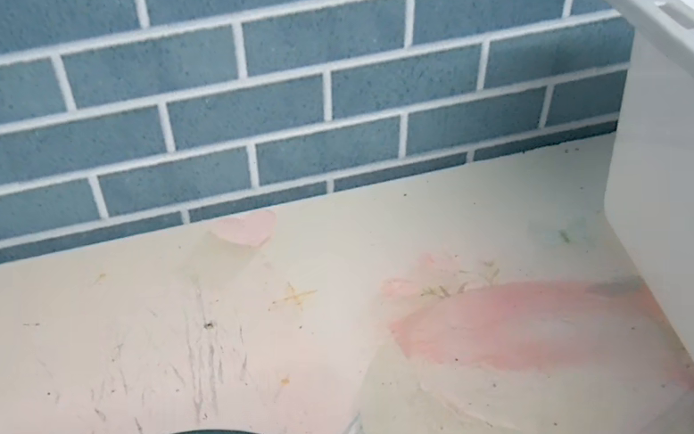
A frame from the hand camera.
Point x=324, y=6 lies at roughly 18 in from the camera.
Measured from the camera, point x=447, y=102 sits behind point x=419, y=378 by 8 in.
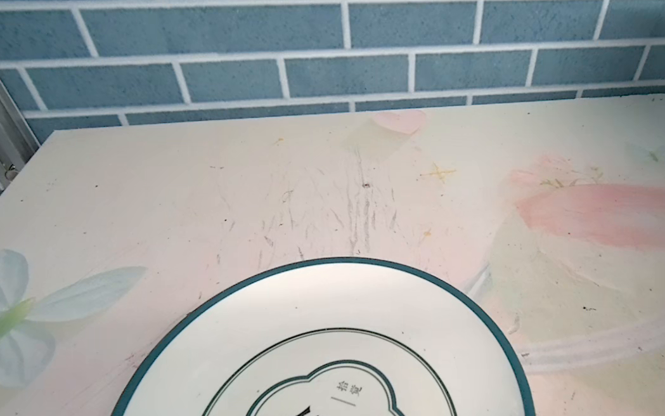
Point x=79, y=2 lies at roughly 16 in from the camera.
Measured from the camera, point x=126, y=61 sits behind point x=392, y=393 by 10 in.
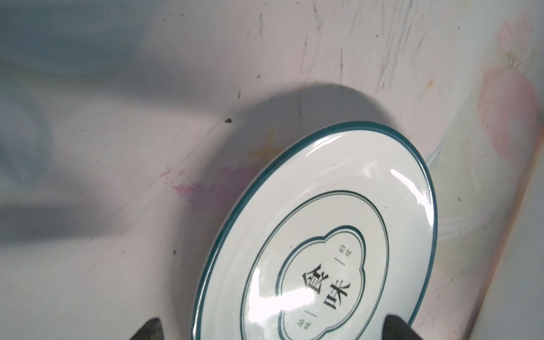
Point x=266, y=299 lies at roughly 6 in from the camera.
